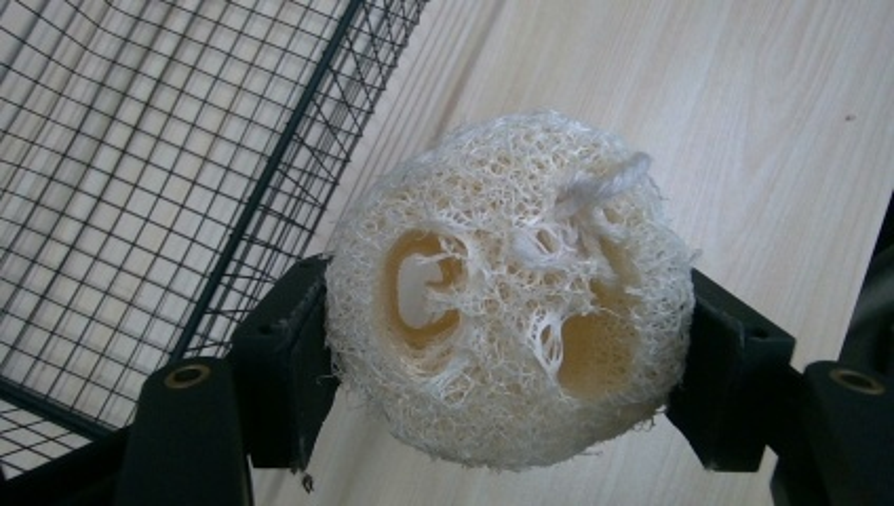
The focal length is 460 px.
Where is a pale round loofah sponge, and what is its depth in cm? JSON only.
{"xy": [511, 285], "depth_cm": 7.5}
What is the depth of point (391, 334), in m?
0.079
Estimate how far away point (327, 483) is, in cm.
20.8
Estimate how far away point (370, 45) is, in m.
0.231
